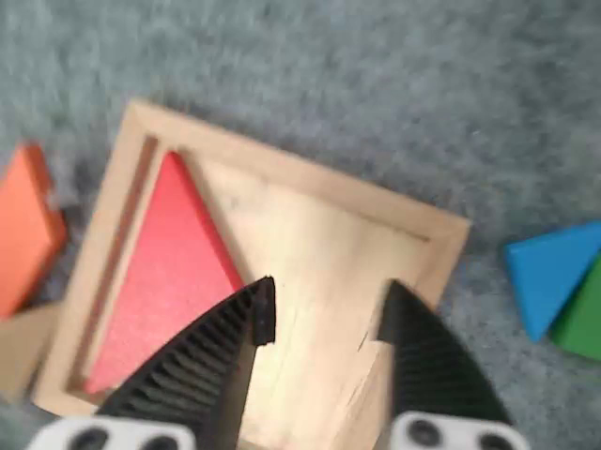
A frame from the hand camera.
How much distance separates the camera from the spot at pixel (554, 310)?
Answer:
Estimated at 14.7 cm.
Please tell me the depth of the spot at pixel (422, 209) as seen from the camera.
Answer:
About 14.5 cm.
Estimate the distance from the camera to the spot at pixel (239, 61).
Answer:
15.2 cm.
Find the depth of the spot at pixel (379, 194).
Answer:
Estimated at 14.5 cm.
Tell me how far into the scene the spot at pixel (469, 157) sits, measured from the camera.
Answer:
The camera is 15.0 cm from the spot at pixel (469, 157).
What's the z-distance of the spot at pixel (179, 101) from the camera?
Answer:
15.5 cm.
